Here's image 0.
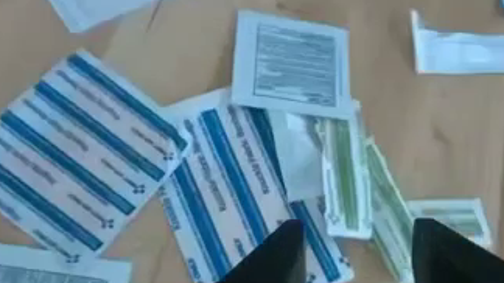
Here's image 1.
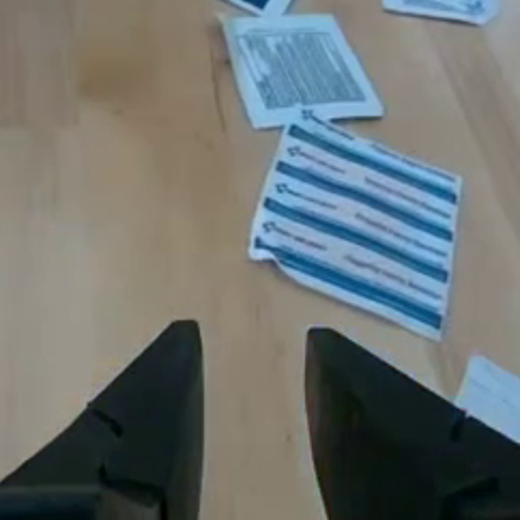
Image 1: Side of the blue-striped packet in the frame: right.
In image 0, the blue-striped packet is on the left.
